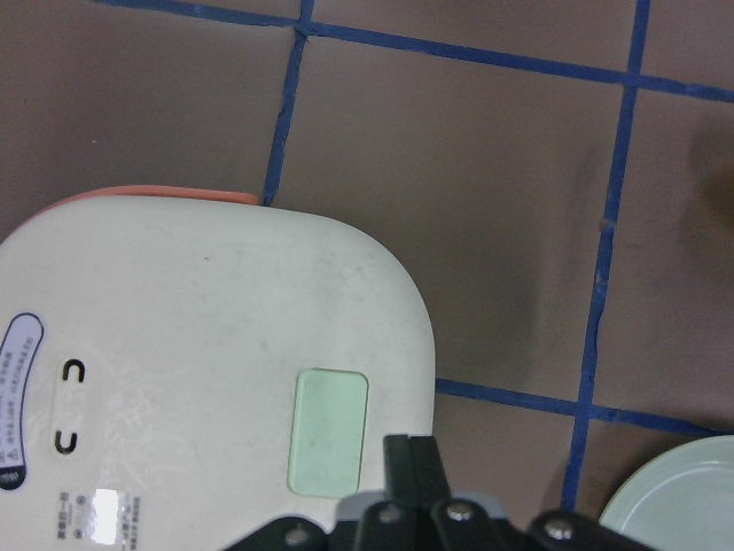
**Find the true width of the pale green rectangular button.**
3 cm

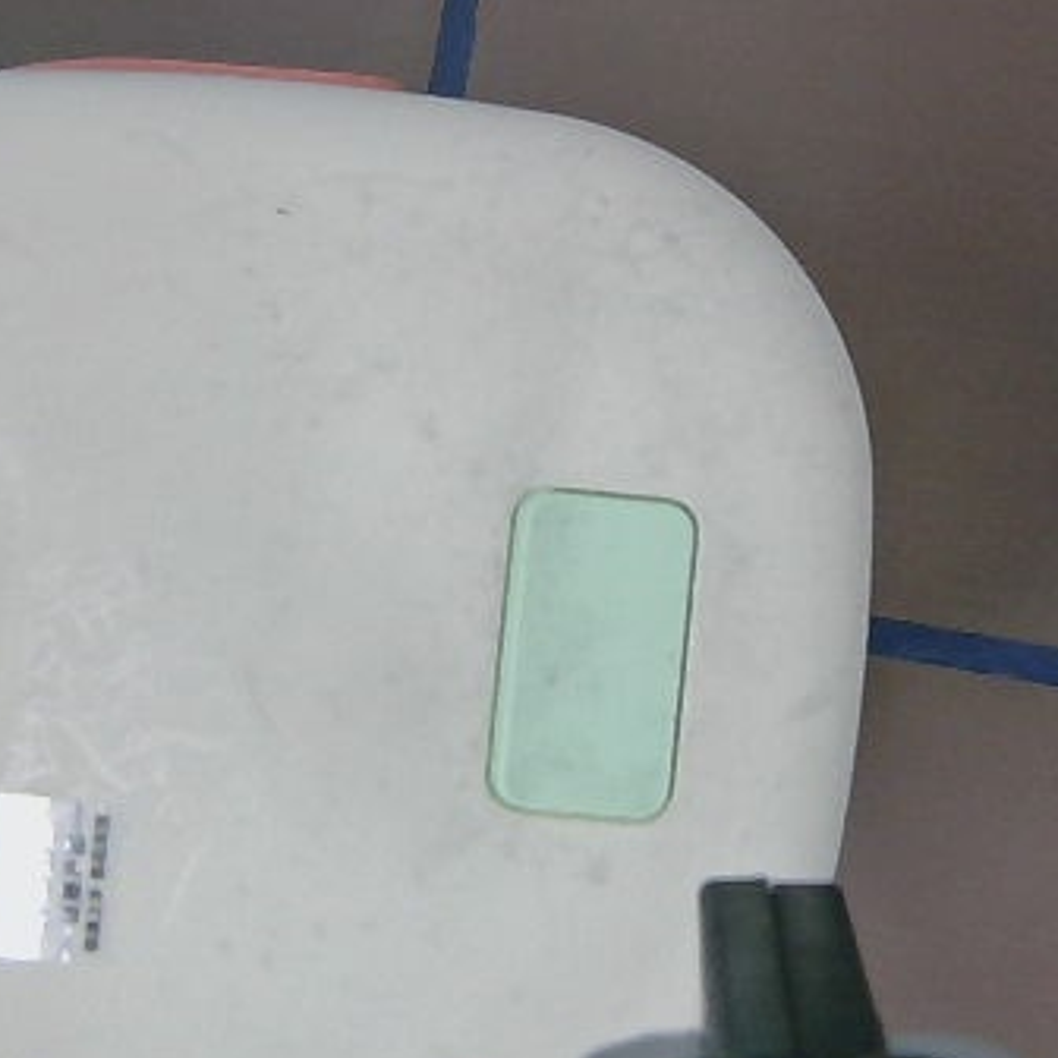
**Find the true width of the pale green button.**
3 cm

